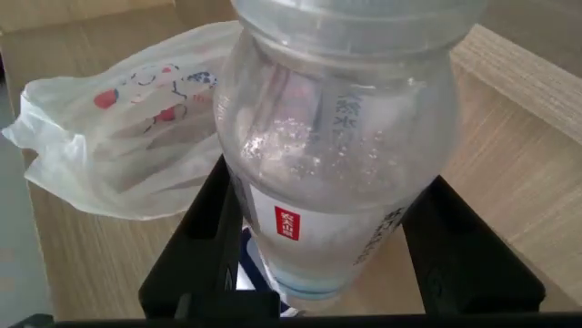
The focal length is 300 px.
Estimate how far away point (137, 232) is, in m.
0.347
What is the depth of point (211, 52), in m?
0.389
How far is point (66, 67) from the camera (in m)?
0.503
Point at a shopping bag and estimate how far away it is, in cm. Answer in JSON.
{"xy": [117, 137], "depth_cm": 38.4}
